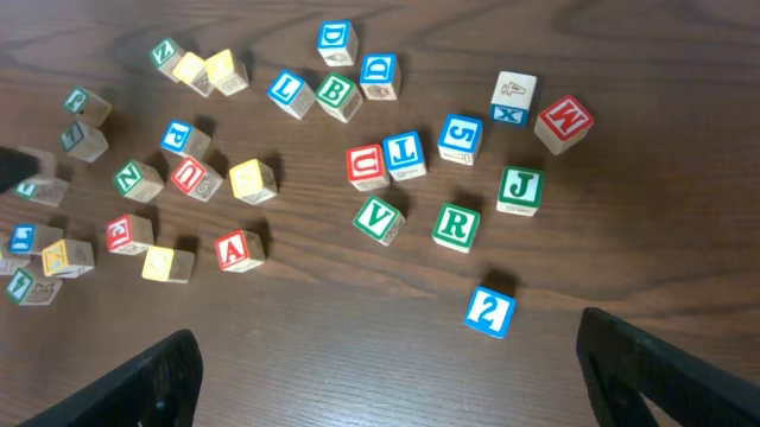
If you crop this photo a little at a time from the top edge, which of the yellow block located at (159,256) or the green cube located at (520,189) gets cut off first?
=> The green cube.
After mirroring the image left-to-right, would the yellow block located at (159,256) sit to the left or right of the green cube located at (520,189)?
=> Right.
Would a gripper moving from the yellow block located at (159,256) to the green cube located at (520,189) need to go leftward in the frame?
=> No.
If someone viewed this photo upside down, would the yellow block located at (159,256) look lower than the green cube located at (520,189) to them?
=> No.
